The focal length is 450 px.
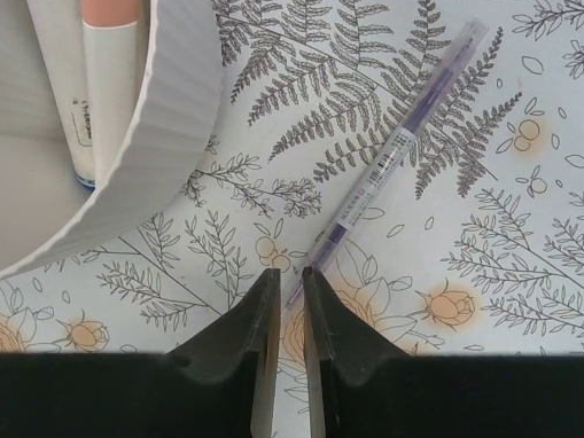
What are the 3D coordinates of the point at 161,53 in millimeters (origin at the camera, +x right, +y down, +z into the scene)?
(-32, -40, 109)

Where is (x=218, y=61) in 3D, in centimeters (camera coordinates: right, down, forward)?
(-2.7, -5.8, 16.6)

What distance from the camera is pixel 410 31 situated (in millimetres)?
190

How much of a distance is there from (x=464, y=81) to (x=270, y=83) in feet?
0.273

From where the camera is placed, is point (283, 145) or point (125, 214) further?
point (283, 145)

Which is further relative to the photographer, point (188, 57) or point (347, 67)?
point (347, 67)

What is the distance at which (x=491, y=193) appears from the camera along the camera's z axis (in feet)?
0.637

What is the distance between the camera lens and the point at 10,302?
221 mm

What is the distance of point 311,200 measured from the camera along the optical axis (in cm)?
20.2

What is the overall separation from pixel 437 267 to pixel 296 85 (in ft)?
0.334

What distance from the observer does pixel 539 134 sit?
0.622 ft

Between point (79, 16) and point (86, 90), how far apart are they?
0.025 m

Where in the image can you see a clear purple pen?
(404, 151)

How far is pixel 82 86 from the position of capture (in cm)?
12.7

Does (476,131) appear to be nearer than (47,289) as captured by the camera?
Yes

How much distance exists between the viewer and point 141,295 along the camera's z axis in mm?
214

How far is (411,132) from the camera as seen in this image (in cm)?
18.6

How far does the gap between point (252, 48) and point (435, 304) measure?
0.457ft
